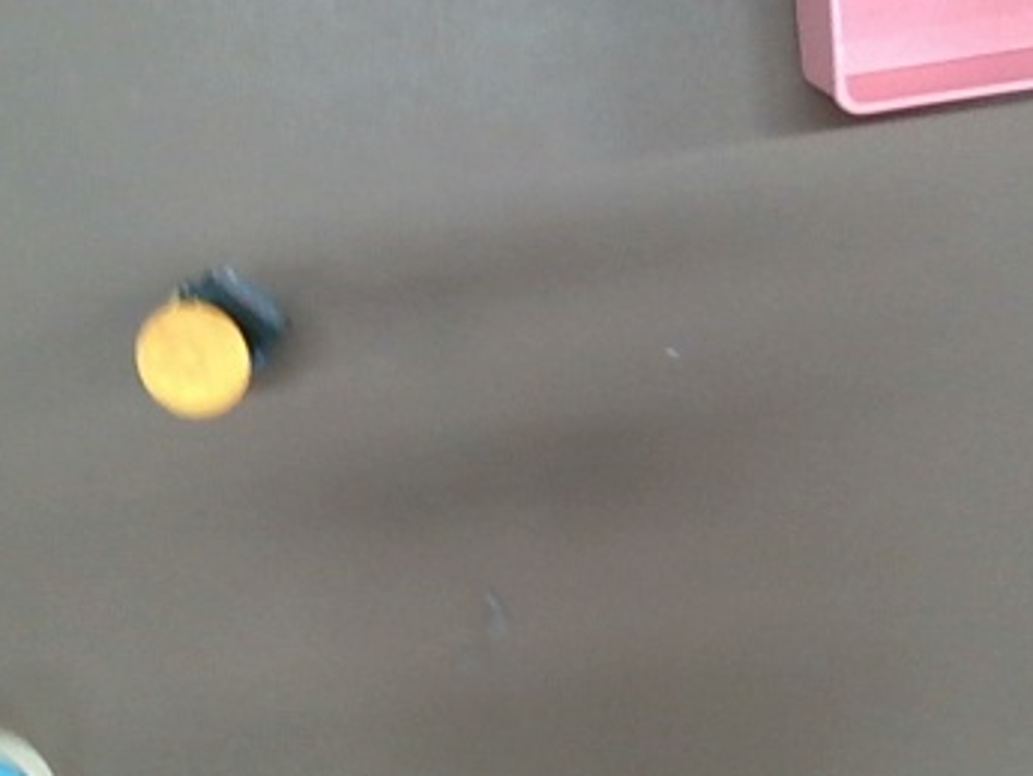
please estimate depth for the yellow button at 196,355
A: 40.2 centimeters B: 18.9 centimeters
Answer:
A: 40.2 centimeters
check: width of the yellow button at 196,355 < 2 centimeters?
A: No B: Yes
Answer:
A: No
